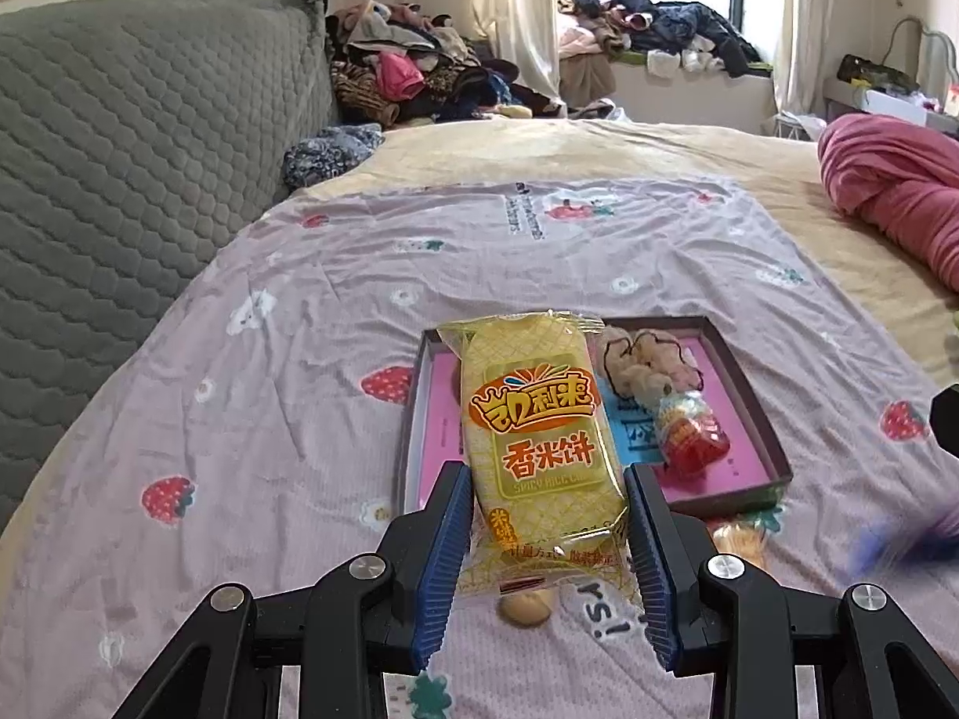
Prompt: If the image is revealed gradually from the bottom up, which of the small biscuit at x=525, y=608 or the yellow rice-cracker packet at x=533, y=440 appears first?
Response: The small biscuit.

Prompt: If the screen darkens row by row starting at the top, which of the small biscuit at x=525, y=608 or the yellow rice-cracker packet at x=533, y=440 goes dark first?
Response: The yellow rice-cracker packet.

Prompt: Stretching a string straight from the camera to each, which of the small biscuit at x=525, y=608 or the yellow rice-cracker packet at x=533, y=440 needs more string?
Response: The small biscuit.

